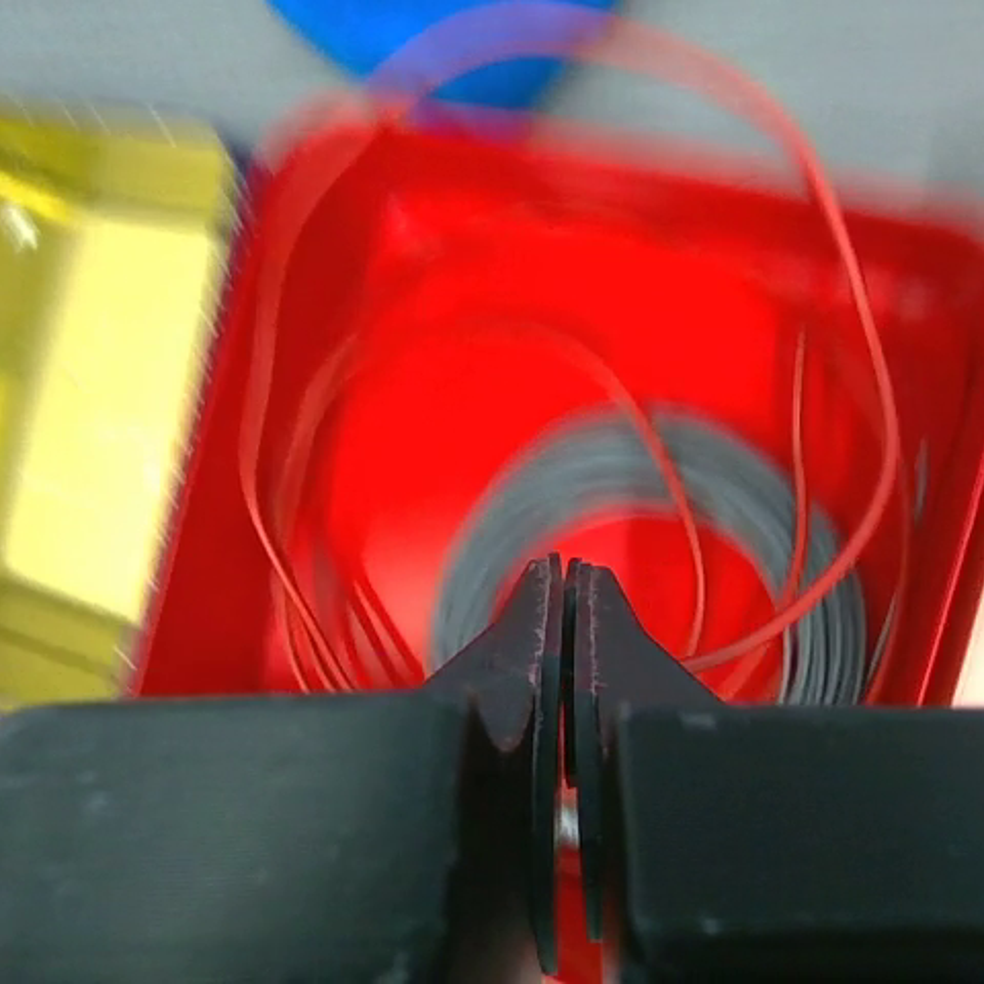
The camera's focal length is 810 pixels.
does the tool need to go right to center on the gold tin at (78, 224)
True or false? False
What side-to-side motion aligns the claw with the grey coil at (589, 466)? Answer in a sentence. The side offset from the fingertips to the grey coil at (589, 466) works out to 0.1 in to the right.
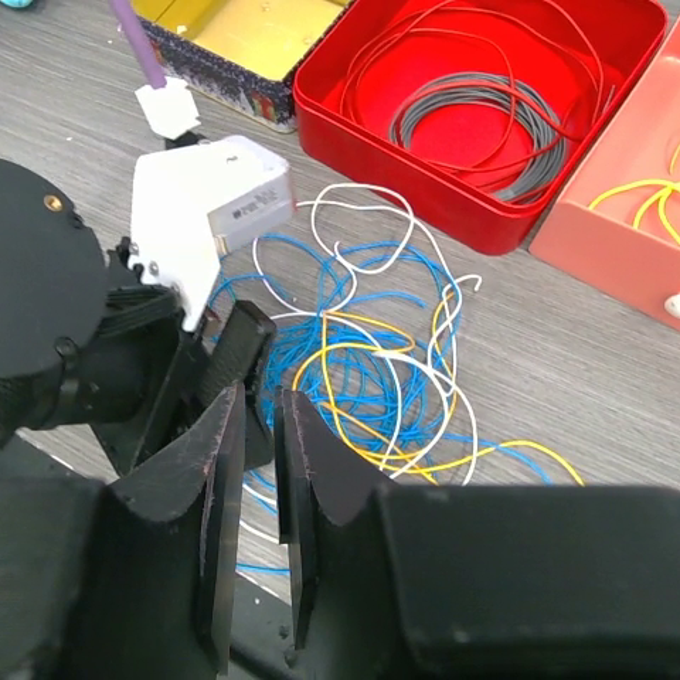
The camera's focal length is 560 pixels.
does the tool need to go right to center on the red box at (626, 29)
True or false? True
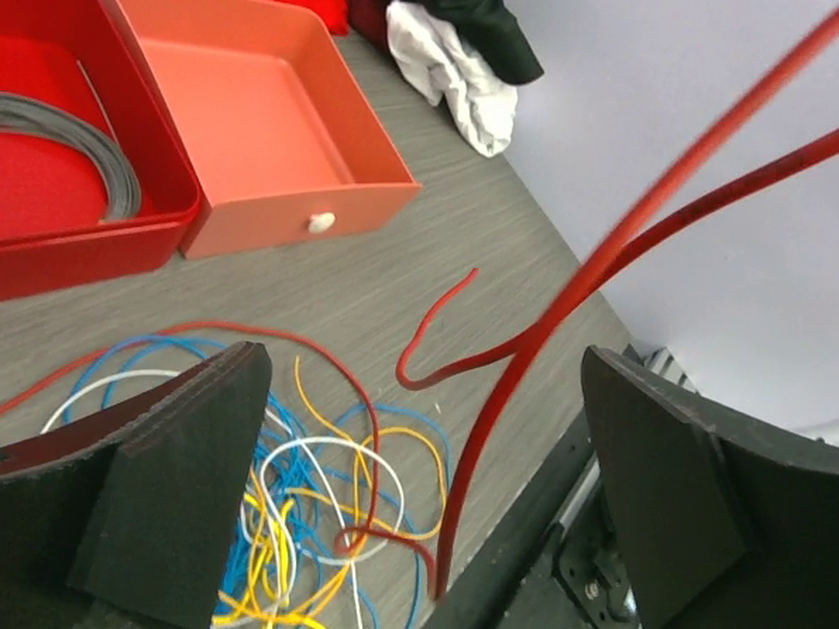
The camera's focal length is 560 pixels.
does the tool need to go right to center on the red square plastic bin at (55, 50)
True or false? False
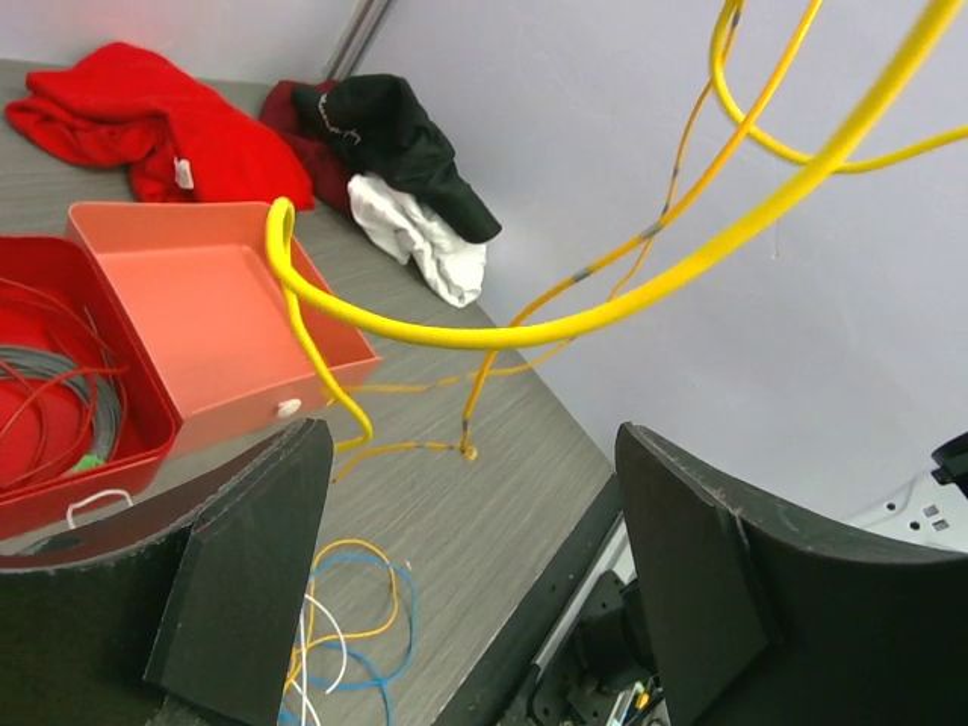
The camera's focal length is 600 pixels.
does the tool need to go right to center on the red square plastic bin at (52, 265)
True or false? False
